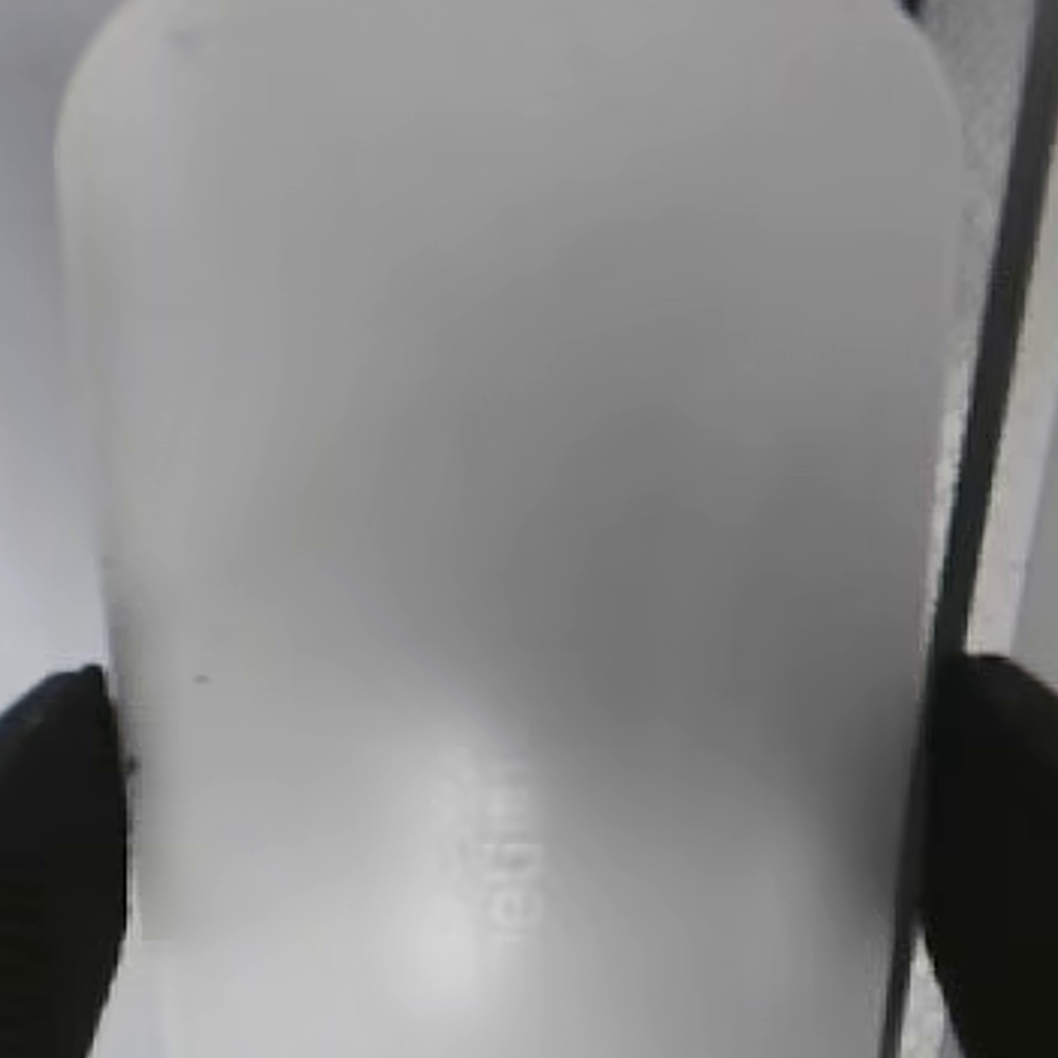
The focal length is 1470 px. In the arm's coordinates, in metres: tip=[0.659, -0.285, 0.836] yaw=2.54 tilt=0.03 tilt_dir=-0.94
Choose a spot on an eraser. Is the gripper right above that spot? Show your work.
Eraser: at (513, 541)
Spot straight below the gripper: (520, 761)
Error right in the picture ≈ -0.001 m
Error up in the picture ≈ 0.024 m
Picture right, in the arm's axes = (cos(yaw), sin(yaw)) = (cos(2.54), sin(2.54)) = (-0.824, 0.566)
Picture up, in the arm's axes = (-sin(yaw), cos(yaw)) = (-0.566, -0.824)
Move = error right × picture right + error up × picture up = -0.001 × (-0.824, 0.566) + 0.024 × (-0.566, -0.824) = (-0.013, -0.020) m
Target = tip + move = (0.659, -0.285) + (-0.013, -0.020) = (0.646, -0.305) m
Distance to move = √((-0.013)² + (-0.020)²) = 0.024 m
Lined up (within 0.02 m)? 0.024 ≥ 0.02, so no
